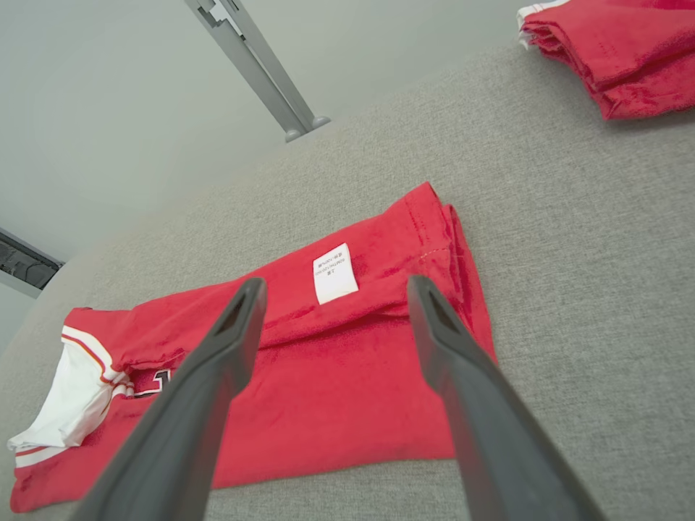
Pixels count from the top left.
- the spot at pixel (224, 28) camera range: 24.1 in
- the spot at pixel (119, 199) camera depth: 37.0 in
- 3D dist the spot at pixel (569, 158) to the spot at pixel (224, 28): 24.8 in
